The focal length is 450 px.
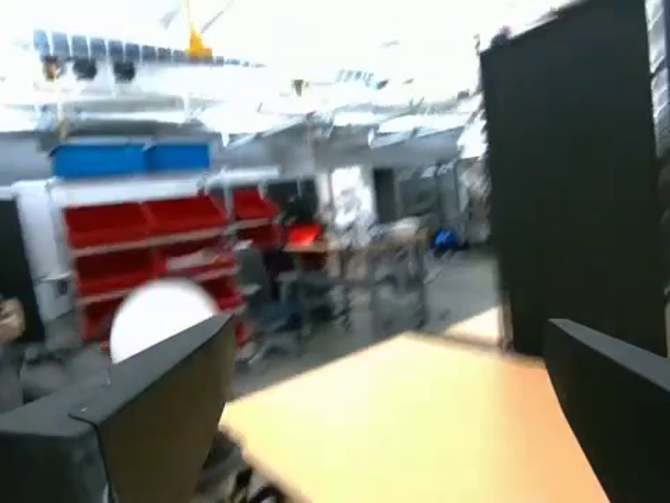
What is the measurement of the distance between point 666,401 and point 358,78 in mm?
5441

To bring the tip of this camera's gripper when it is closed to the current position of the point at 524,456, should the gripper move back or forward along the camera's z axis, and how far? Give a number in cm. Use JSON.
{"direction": "forward", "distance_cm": 69.5}

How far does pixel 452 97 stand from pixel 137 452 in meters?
6.494

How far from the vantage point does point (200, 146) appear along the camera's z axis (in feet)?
11.952

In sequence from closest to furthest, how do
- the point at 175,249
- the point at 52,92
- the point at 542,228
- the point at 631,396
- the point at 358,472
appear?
the point at 631,396 < the point at 358,472 < the point at 542,228 < the point at 175,249 < the point at 52,92

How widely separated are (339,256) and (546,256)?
2.890 meters

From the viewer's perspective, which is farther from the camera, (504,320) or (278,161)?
(278,161)

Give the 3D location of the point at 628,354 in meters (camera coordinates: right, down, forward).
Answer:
(0.054, 0.019, 0.081)

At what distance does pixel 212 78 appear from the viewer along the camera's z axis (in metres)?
4.603

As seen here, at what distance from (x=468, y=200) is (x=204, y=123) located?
3.681m

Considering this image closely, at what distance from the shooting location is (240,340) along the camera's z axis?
12.304 feet

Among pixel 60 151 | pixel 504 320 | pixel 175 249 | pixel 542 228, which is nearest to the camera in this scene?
pixel 542 228

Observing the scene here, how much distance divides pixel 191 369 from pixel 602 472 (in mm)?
80

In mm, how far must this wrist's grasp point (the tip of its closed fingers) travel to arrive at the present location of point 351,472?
817

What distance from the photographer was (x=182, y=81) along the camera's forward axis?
4556 mm

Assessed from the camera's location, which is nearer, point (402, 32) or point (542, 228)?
point (542, 228)

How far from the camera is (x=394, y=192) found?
241.38 inches

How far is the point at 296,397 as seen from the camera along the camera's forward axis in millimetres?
1198

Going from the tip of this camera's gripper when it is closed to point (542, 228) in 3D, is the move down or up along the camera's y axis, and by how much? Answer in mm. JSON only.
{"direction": "up", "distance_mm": 81}

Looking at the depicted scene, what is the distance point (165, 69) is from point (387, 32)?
217.9 cm

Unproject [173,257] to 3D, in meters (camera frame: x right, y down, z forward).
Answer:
(-1.256, 0.050, 3.563)

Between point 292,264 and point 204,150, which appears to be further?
point 292,264

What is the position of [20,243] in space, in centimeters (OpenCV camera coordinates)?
(-242.9, -5.9, 353.6)

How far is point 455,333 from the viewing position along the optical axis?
1774mm

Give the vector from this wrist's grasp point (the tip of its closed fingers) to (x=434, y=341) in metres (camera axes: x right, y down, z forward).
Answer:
(0.325, 0.286, 1.415)

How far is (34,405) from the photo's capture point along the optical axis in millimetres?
63

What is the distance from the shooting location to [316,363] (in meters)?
3.817
